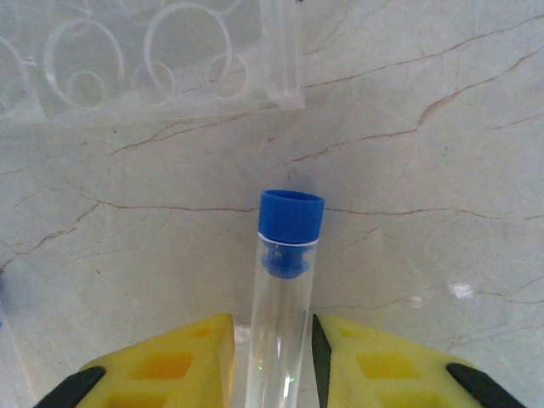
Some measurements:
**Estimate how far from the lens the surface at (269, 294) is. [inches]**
3.8 inches

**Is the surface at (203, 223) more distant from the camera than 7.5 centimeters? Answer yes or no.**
yes

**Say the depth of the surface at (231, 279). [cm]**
9.7 centimeters

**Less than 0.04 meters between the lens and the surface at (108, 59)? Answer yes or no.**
no

